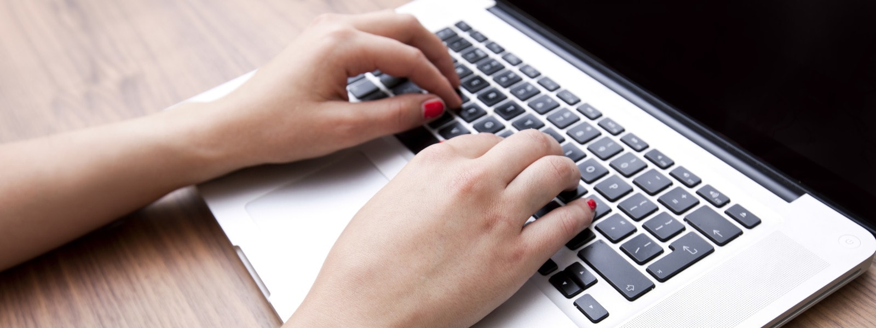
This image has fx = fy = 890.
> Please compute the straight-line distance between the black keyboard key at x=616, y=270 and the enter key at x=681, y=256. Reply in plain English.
34 mm or so.
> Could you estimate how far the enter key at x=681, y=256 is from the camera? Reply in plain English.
447 mm or so.
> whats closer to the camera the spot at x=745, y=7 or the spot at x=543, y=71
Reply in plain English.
The spot at x=745, y=7, it seems.
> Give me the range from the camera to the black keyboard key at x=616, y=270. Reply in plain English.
Roughly 444 mm.
